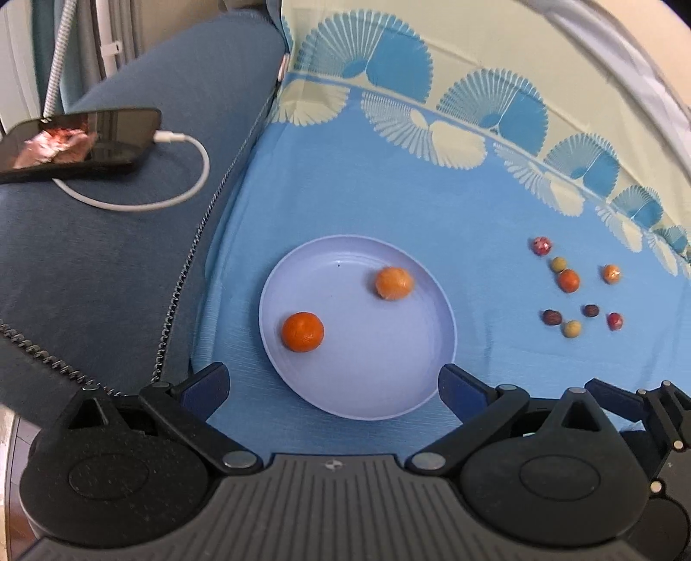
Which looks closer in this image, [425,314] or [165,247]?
[165,247]

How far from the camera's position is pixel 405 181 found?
46.8 centimetres

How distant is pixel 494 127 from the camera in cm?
56.7

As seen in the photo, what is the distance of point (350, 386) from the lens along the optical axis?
28.6 centimetres

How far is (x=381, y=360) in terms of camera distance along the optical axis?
1.006 feet

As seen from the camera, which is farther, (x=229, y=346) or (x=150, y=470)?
(x=229, y=346)

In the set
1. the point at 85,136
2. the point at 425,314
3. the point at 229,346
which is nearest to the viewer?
the point at 85,136

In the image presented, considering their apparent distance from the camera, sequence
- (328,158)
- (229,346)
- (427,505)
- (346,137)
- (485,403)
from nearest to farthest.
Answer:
(427,505)
(485,403)
(229,346)
(328,158)
(346,137)

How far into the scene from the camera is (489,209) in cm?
48.0

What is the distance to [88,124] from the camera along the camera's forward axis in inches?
6.65

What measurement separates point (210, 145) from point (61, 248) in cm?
18.8

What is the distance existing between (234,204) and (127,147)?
18.3cm

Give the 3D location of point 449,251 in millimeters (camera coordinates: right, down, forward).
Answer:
(153, -50, 411)

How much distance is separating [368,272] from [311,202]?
126 millimetres

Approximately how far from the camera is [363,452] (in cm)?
25.9

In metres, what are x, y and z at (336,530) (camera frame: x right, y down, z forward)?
(0.000, 0.040, 0.042)

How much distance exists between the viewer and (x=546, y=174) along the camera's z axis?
598mm

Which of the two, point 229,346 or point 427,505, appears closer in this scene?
point 427,505

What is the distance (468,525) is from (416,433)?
26.2 cm

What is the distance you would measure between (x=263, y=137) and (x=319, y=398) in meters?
0.384

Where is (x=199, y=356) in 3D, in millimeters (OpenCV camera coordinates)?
(-117, 58, 252)

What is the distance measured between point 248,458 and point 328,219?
1.172ft

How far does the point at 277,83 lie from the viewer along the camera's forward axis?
0.490 metres
